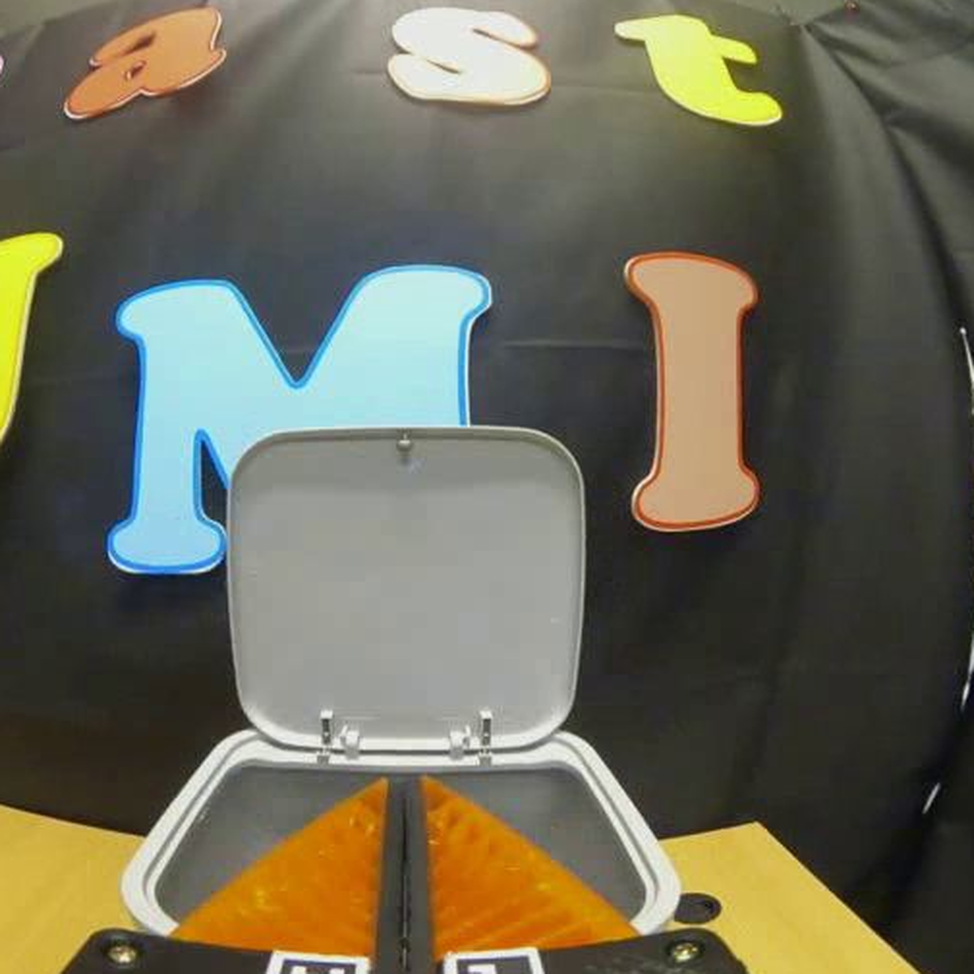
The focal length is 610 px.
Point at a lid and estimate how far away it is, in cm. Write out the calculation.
Location: (401, 526)
Endpoints: (229, 588), (582, 588)
Span in pixels = 582 − 229 = 353 px
Actual span ≈ 18.4 cm
Depth = focal length × actual span / span in pixels = 610 × 18.4 / 353 = 31.8 cm
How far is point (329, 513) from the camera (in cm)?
30.0
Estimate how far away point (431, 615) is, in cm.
31.2
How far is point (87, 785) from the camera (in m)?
0.551
